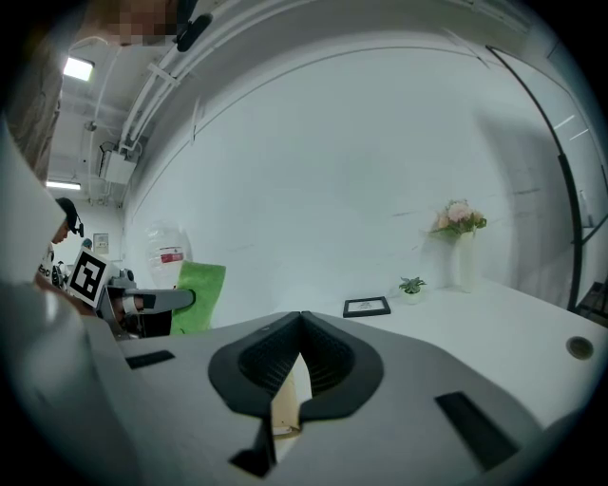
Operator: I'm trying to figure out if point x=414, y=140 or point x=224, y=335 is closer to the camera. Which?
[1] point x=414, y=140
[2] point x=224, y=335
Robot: [2] point x=224, y=335
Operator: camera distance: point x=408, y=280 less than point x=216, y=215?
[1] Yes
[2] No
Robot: [1] Yes
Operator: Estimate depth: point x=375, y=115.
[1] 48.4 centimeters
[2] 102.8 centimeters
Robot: [1] 48.4 centimeters
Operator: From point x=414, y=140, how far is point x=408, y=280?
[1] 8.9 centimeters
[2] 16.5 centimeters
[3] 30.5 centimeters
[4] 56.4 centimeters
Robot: [4] 56.4 centimeters
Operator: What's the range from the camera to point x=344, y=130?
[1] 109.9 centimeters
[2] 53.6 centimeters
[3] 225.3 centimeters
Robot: [2] 53.6 centimeters
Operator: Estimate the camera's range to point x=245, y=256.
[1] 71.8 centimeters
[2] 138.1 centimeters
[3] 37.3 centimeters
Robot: [1] 71.8 centimeters
